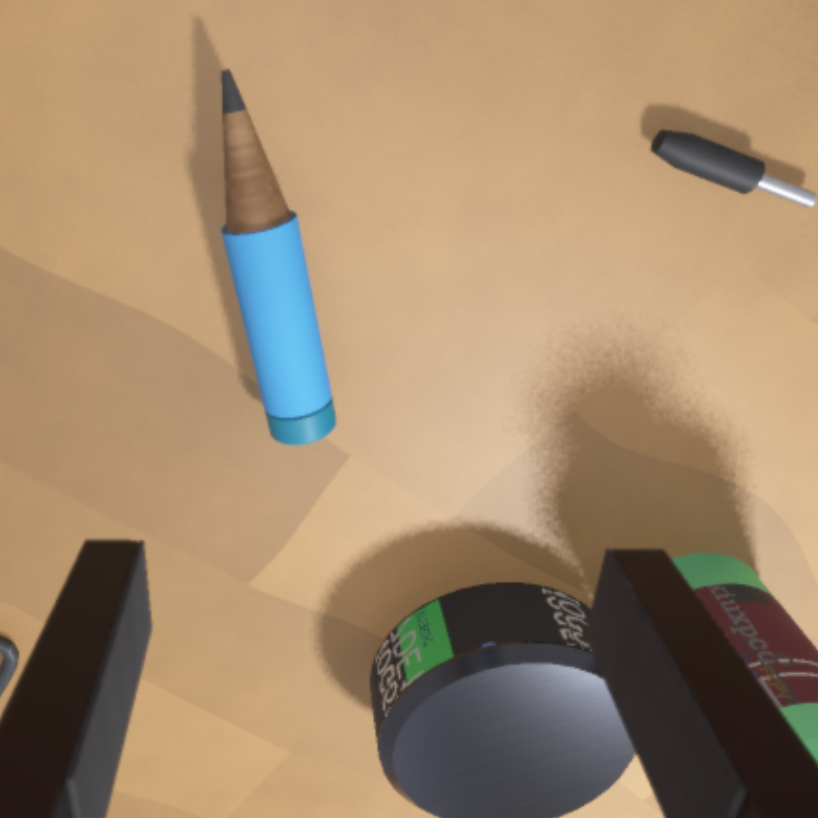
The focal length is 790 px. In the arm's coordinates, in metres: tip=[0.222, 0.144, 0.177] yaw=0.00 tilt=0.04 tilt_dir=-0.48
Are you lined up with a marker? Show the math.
Marker: at (272, 284)
Where the gripper would land: (322, 284)
Offset right in the image ≈ -0.013 m
Offset up in the image ≈ 0.006 m
Image right, in the arm's axes = (cos(yaw), sin(yaw)) = (cos(0.00), sin(0.00)) = (1.000, 0.000)
Image up, in the arm's axes = (-sin(yaw), cos(yaw)) = (0.000, 1.000)
Move = offset right × image right + offset up × image up = -0.013 × (1.000, 0.000) + 0.006 × (0.000, 1.000) = (-0.013, 0.006) m
Target = tip + move = (0.222, 0.144) + (-0.013, 0.006) = (0.209, 0.150) m
Distance to move = √((-0.013)² + 0.006²) = 0.014 m
Lined up (within 0.02 m)? 0.014 < 0.02, so yes
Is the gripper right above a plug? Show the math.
Plug: at (725, 167)
Where the gripper would land: (322, 284)
Offset right in the image ≈ 0.095 m
Offset up in the image ≈ 0.032 m
Image right, in the arm's axes = (cos(yaw), sin(yaw)) = (cos(0.00), sin(0.00)) = (1.000, 0.000)
Image up, in the arm's axes = (-sin(yaw), cos(yaw)) = (0.000, 1.000)
Move = offset right × image right + offset up × image up = 0.095 × (1.000, 0.000) + 0.032 × (0.000, 1.000) = (0.095, 0.032) m
Target = tip + move = (0.222, 0.144) + (0.095, 0.032) = (0.317, 0.176) m
Distance to move = √(0.095² + 0.032²) = 0.100 m
Lined up (within 0.02 m)? 0.100 ≥ 0.02, so no
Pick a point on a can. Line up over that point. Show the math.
Can: at (497, 707)
Where the gripper would land: (322, 284)
Offset right in the image ≈ 0.054 m
Offset up in the image ≈ -0.121 m
Image right, in the arm's axes = (cos(yaw), sin(yaw)) = (cos(0.00), sin(0.00)) = (1.000, 0.000)
Image up, in the arm's axes = (-sin(yaw), cos(yaw)) = (0.000, 1.000)
Move = offset right × image right + offset up × image up = 0.054 × (1.000, 0.000) + (-0.121) × (0.000, 1.000) = (0.054, -0.121) m
Target = tip + move = (0.222, 0.144) + (0.054, -0.121) = (0.276, 0.023) m
Distance to move = √(0.054² + (-0.121)²) = 0.133 m
Lined up before the move (within 0.02 m)? 0.133 ≥ 0.02, so no
